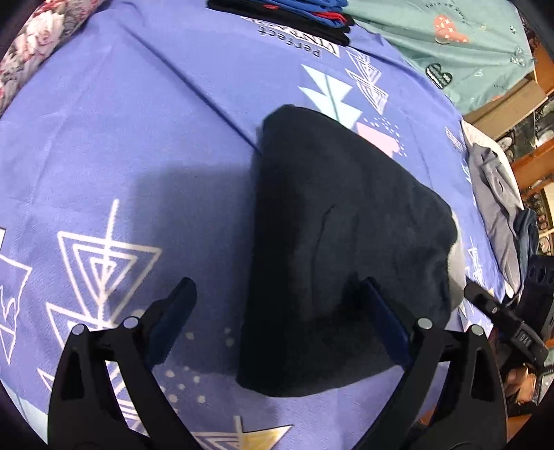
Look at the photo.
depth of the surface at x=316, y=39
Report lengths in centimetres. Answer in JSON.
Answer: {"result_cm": 24}
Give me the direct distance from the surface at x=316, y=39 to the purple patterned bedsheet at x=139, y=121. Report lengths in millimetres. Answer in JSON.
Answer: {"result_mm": 297}
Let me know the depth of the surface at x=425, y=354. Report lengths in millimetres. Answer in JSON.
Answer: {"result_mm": 46}
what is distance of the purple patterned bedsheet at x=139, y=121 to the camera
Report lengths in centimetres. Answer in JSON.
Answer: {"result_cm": 13}
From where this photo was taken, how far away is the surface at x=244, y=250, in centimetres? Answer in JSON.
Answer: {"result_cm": 14}
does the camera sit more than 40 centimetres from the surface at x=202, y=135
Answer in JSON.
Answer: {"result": false}
